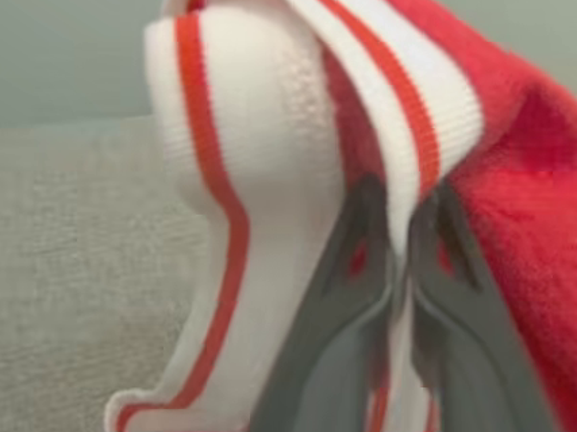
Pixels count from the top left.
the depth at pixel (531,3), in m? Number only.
0.776
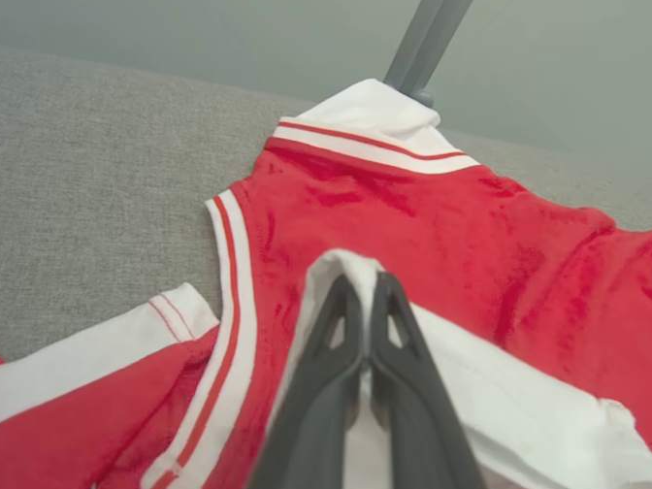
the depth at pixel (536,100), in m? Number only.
0.760
